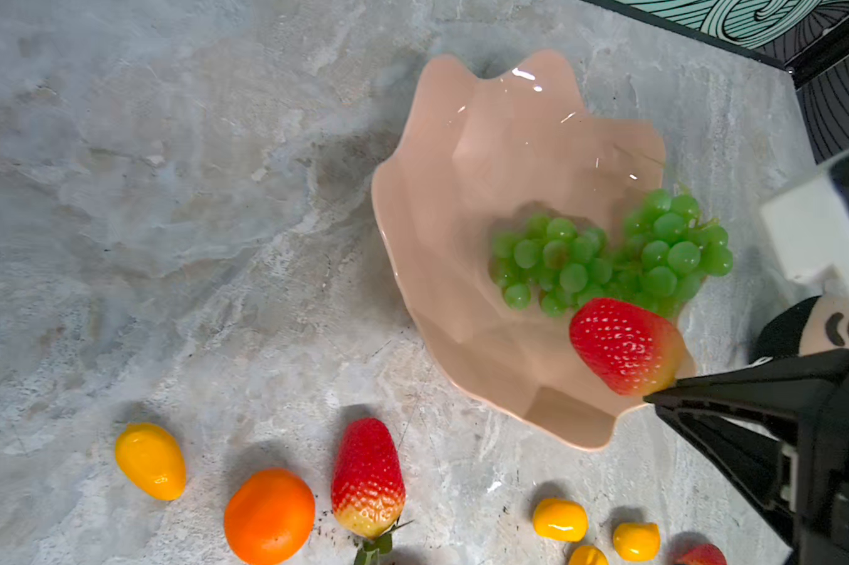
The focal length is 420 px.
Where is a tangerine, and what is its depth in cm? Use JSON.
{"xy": [269, 512], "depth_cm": 20.6}
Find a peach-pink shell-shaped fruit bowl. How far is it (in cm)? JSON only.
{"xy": [503, 151], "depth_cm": 32.1}
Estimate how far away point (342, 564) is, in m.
0.24
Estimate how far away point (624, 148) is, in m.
0.33
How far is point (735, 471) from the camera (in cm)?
19.6
